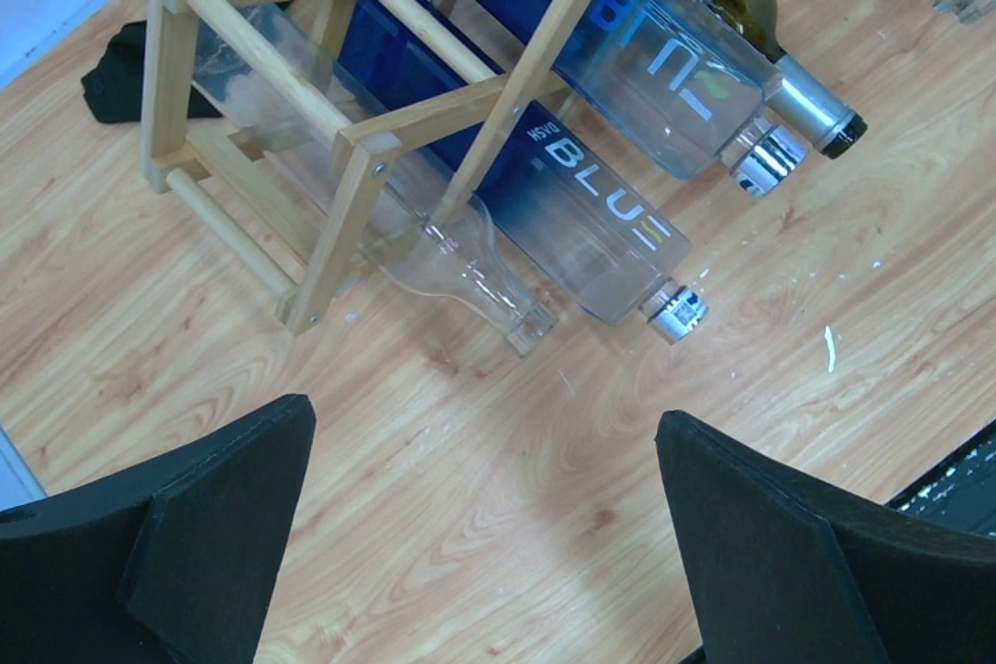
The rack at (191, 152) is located 26.2 cm from the end effector's fingertips.
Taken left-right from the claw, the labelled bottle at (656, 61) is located 8.5 cm right.
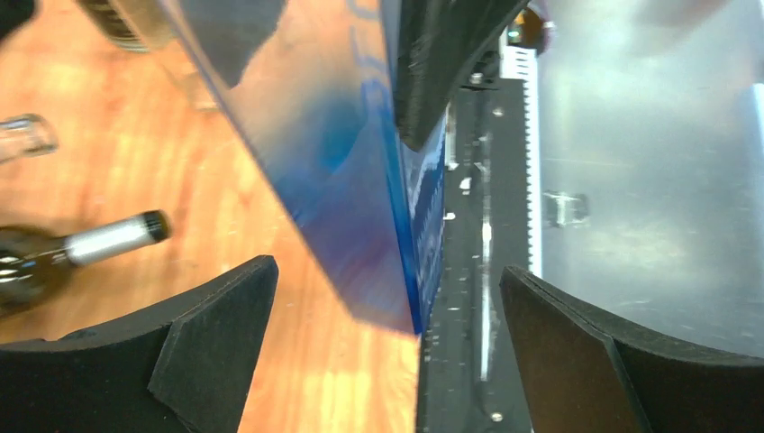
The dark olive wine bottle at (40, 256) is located 31.2 cm from the end effector's fingertips.
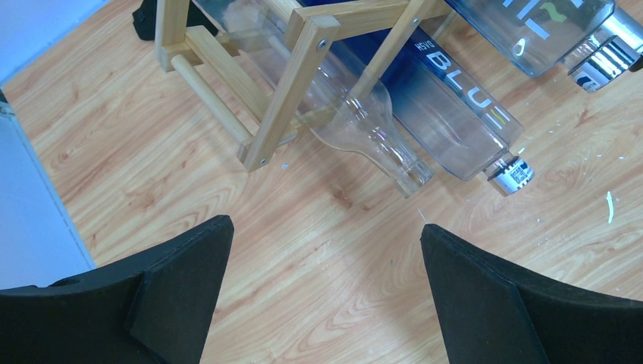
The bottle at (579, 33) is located 22.3 cm from the end effector's fingertips.
